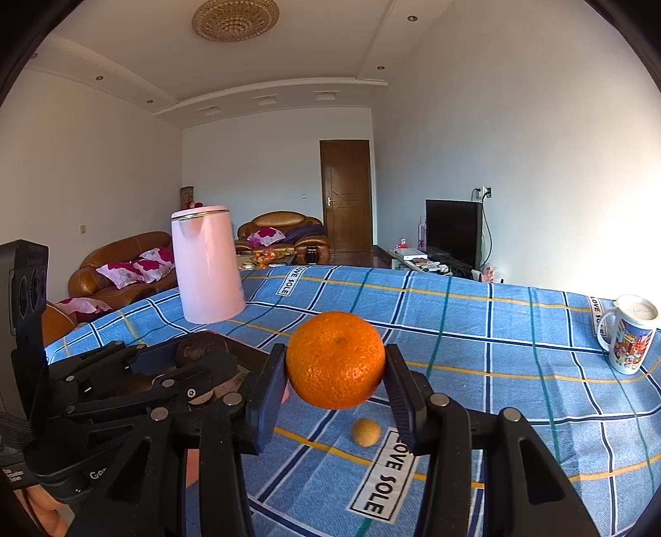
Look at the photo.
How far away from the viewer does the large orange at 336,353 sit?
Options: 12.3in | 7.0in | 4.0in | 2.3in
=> 4.0in
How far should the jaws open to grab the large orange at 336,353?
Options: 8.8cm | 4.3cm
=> 4.3cm
